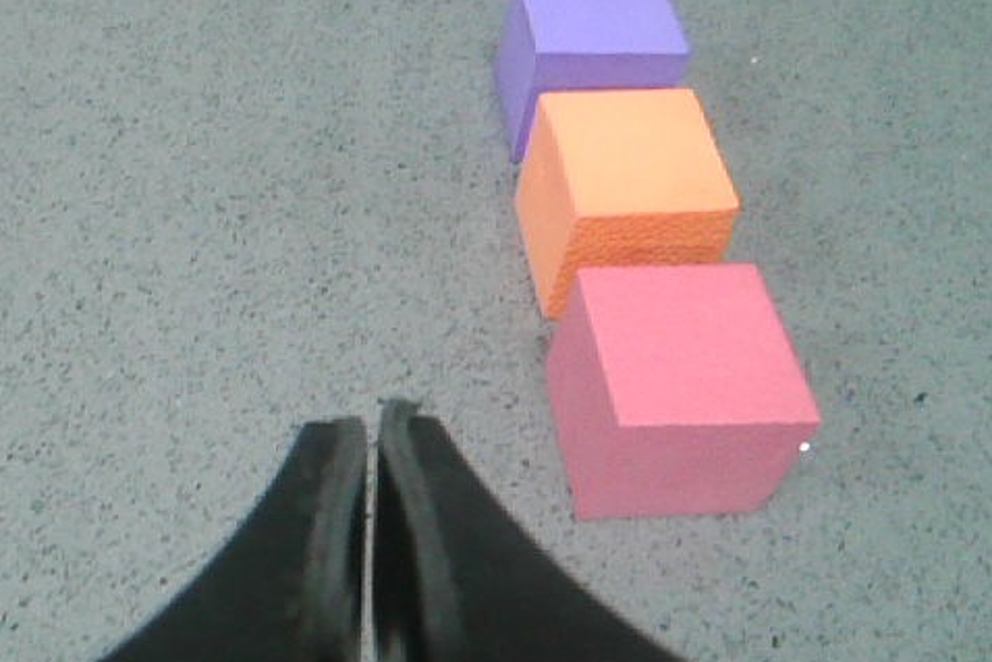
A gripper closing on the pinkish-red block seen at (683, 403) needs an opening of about 3.3 inches.
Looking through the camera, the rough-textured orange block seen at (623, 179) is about 13.8 inches away.
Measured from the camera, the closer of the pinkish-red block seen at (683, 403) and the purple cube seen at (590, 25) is the pinkish-red block.
